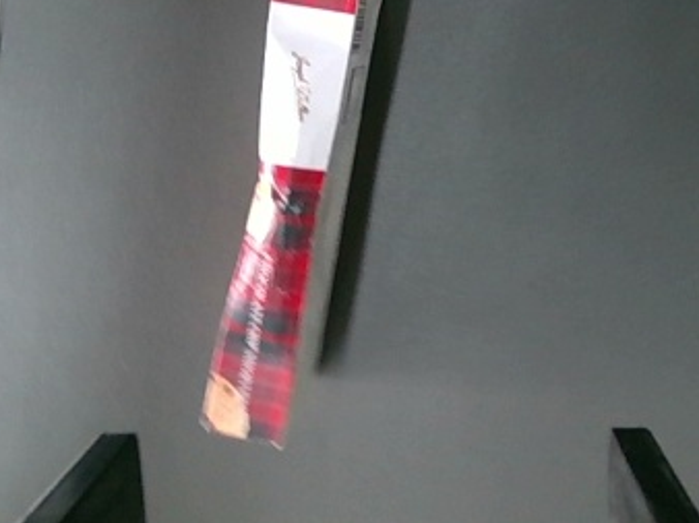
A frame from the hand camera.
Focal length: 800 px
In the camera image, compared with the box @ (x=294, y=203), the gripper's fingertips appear lower.
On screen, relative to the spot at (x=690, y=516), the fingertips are higher.
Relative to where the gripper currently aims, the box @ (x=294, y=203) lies 1.9 inches left and 0.2 inches up.
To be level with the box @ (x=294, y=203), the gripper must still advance 8.2 inches.
